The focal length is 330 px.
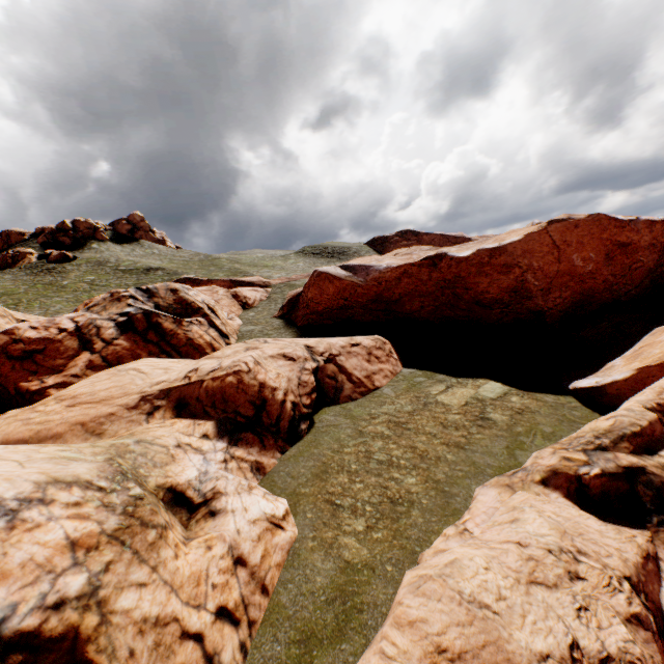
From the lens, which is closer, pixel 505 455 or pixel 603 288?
pixel 505 455

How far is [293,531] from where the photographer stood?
11109 mm

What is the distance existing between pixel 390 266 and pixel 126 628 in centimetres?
2671

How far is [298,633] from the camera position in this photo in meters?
8.58

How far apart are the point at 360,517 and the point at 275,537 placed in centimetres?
306

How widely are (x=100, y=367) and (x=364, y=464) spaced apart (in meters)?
16.8

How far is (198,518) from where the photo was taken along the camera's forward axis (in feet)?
34.8

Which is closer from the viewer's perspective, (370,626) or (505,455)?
(370,626)

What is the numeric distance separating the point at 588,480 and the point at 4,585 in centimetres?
1398

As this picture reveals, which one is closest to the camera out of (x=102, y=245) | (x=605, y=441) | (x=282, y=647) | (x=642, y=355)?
(x=282, y=647)

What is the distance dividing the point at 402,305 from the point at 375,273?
4047 mm

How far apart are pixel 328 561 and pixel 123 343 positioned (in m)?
18.6

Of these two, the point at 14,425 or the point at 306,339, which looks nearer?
the point at 14,425

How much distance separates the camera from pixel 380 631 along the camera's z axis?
737 cm

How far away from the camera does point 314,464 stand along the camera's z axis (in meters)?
14.2

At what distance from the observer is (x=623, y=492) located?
32.5 feet

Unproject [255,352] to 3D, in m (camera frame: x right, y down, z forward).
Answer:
(-4.09, 1.09, 17.83)

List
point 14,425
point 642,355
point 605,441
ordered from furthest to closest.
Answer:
point 642,355 → point 14,425 → point 605,441

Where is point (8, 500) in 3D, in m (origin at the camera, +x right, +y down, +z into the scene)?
(-6.19, 3.23, 6.36)

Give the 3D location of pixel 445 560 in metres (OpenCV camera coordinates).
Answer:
(2.76, 5.57, 8.08)

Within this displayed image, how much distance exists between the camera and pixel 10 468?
7.25 metres

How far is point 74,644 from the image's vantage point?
5551mm

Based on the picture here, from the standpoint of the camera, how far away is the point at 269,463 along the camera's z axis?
13.8m
